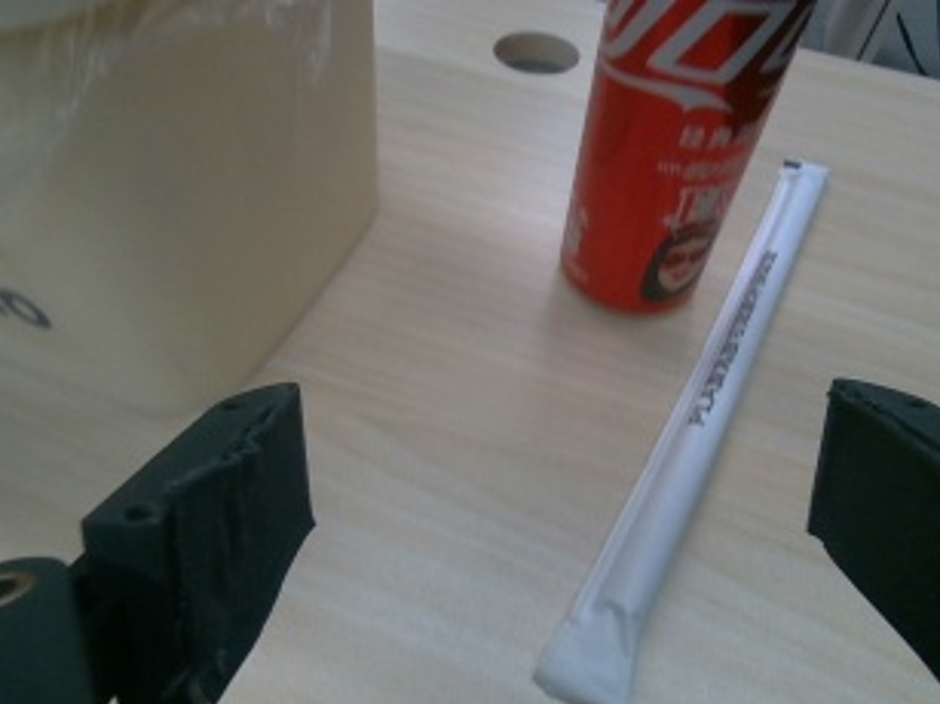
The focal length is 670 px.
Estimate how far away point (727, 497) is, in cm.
21.8
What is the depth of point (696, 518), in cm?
21.3
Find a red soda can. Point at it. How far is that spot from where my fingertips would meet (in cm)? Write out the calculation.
Where the fingertips would meet: pixel (553, 406), depth ≈ 11.2 cm
Red soda can: pixel (693, 53), depth ≈ 18.0 cm
Forward = object depth - fingertip depth = 18.0 - 11.2 = 6.8 cm
Right of the fingertips ≈ 4.3 cm
Down from the fingertips ≈ -9.2 cm
Distance = √(forward² + right² + down²) = √(6.8² + 4.3² + (-9.2)²) = 12.2 cm
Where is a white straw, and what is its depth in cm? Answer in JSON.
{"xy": [589, 656], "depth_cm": 18.2}
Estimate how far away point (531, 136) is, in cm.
33.2
